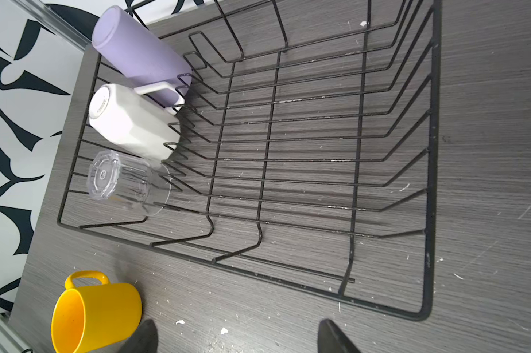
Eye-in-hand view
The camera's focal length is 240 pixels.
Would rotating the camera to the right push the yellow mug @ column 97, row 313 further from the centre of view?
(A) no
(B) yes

(B)

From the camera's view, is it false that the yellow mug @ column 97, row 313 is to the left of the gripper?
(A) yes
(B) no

(B)

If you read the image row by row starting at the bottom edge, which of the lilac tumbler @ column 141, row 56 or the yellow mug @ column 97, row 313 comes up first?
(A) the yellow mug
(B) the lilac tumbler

(A)

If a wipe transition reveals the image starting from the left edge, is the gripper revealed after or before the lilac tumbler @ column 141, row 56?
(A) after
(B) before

(A)

